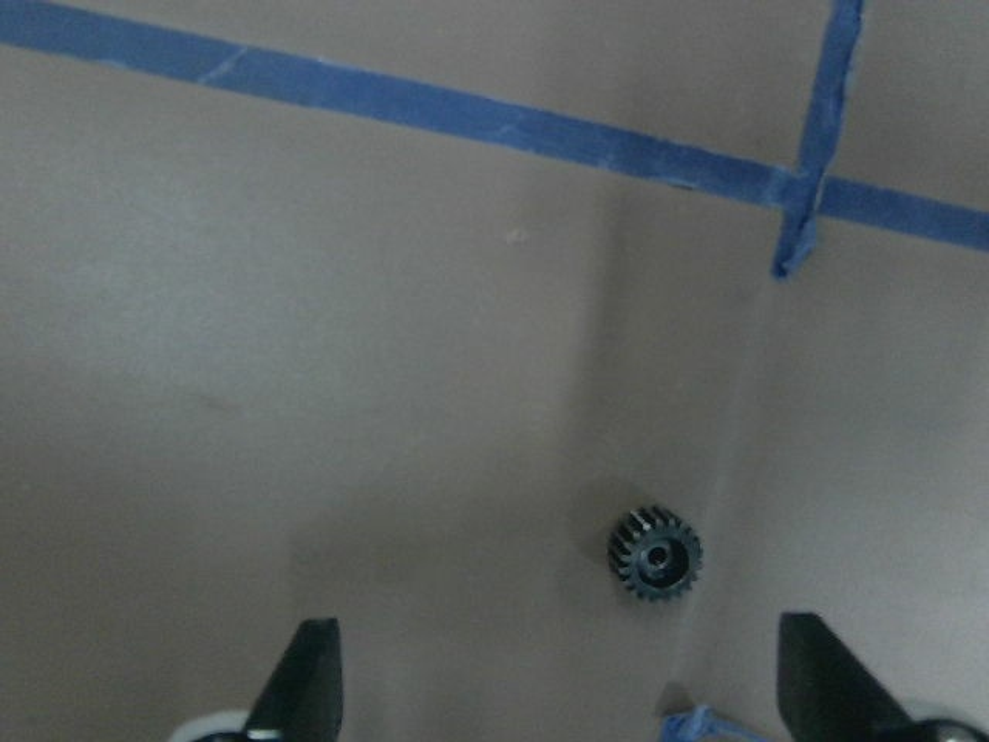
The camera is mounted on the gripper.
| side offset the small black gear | 3 cm right |
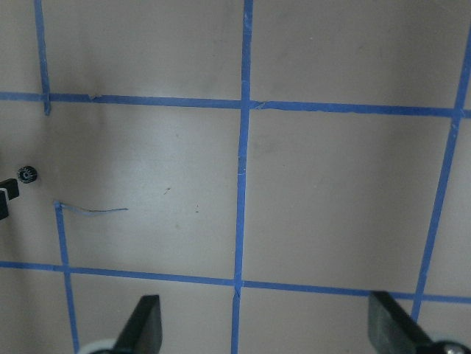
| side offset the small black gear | 29 cm left |
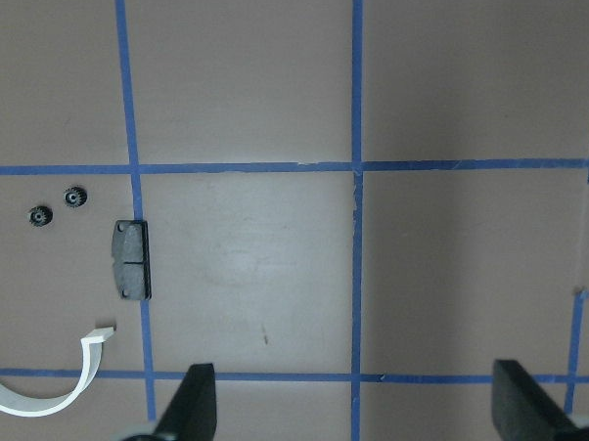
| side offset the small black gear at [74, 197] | 27 cm left |
